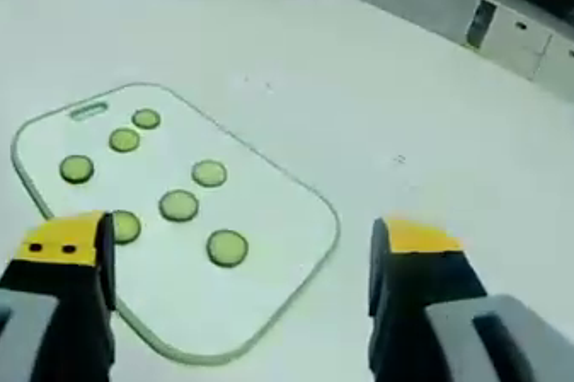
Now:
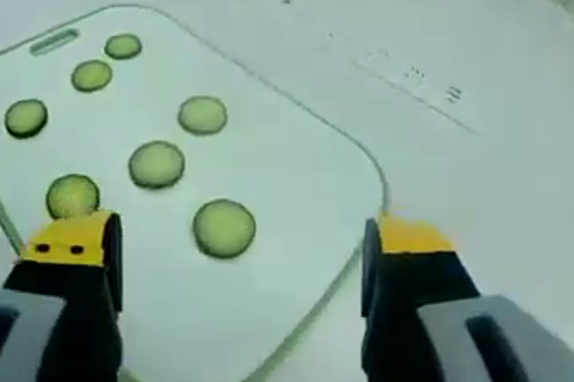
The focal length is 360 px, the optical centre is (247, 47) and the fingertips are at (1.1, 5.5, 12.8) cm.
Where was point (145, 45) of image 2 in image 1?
[163, 118]
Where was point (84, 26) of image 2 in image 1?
[111, 100]
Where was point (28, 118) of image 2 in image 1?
[79, 169]
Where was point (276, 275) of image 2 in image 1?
[263, 278]
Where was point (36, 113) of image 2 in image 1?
[85, 165]
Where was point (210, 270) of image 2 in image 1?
[218, 274]
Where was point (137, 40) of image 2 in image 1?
[156, 114]
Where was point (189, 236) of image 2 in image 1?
[203, 252]
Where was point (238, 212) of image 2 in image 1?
[236, 237]
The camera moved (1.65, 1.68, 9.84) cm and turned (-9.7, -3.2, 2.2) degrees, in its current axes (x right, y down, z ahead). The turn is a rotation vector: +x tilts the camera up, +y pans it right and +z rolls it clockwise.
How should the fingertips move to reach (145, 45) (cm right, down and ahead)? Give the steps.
Match in image 1: (163, 118)
Lens distortion: small
Without the rotation = (163, 118) rotated by (9.7, 3.2, -2.2) degrees = (187, 58)
Shift in x = 187 - 145 = 42 px
Pixels from centre = 187 - 247 = -60 px
Depth = (focal length · move right - pixels from centre · move ahead) / shift = (360 · 1.65 - (-60) · 9.84) / 42 = (594 - (-590.4)) / 42 = 1184.4 / 42 = 28.2 cm
Right of the camera ≈ -8.2 cm
Down from the camera ≈ -0.2 cm
From the fingertips = (right, down, depth) - fingertips = (-8.2, -0.2, 28.2) - (1.1, 5.5, 12.8) = (-9.3, -5.7, 15.4) cm
Is that point where the fingertips would close? no
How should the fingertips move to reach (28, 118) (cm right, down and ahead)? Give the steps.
Match in image 1: (79, 169)
Lens distortion: too large to triangulate
Depth ≈ 20.2 cm
Right of the camera ≈ -14.4 cm
Down from the camera ≈ 4.7 cm
From the fingertips = (right, down, depth) - fingertips = (-14.4, 4.7, 20.2) - (1.1, 5.5, 12.8) = (-15.5, -0.8, 7.4) cm
Is that point where the fingertips would close? no
